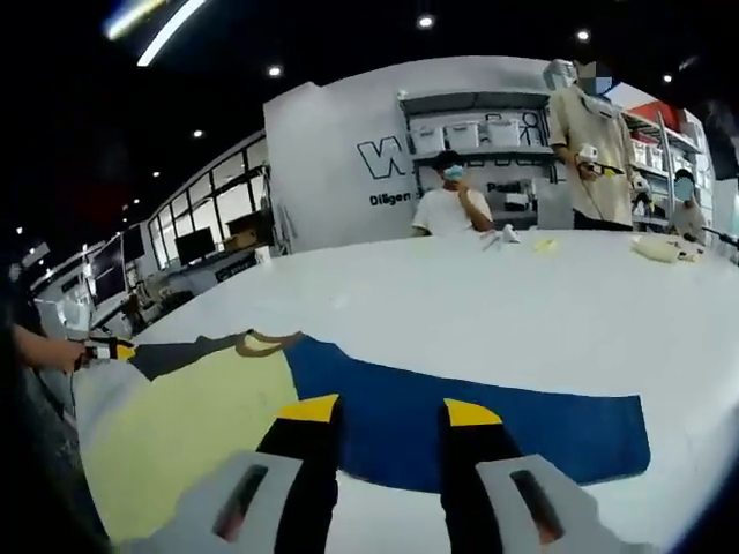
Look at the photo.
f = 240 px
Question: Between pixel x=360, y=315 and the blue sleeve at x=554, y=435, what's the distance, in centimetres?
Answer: 33.5 cm

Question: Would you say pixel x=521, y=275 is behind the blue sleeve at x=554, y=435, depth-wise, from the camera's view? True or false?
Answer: true

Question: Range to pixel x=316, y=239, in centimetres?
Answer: 282.0 cm

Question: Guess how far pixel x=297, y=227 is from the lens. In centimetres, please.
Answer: 278.0 cm

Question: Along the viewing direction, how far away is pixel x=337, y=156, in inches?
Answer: 96.9 in

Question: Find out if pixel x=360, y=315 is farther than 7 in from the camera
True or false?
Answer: true

